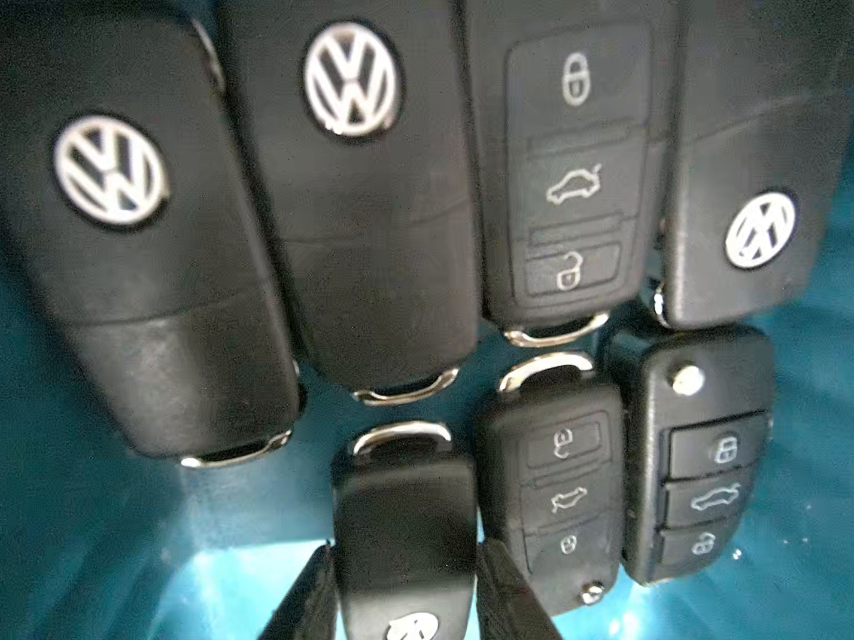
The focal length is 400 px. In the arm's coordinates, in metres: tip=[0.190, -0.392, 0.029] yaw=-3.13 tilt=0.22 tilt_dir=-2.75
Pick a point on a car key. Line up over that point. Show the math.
Car key: pixel (403, 577)
Spot straight below the gripper: (408, 571)
Offset right in the picture ≈ -0.002 m
Offset up in the picture ≈ 0.006 m
Picture right, in the arm's axes = (cos(yaw), sin(yaw)) = (cos(-3.13), sin(-3.13)) = (-1.000, -0.012)
Picture up, in the arm's axes = (-sin(yaw), cos(yaw)) = (0.012, -1.000)
Move = offset right × picture right + offset up × picture up = -0.002 × (-1.000, -0.012) + 0.006 × (0.012, -1.000) = (0.002, -0.006) m
New position = tip + move = (0.190, -0.392) + (0.002, -0.006) = (0.192, -0.398) m
Length of the move = √(0.002² + (-0.006)²) = 0.006 m
Lined up to begin with (within 0.02 m)? 0.006 < 0.02, so yes
